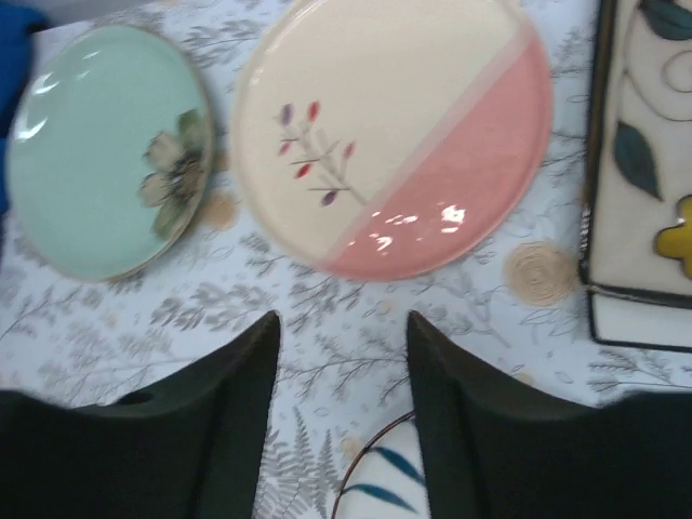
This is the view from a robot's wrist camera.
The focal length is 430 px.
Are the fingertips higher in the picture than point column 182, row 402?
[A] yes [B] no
[A] yes

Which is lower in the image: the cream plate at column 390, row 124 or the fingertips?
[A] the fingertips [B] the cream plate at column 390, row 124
[A] the fingertips

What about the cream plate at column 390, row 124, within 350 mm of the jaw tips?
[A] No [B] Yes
[B] Yes

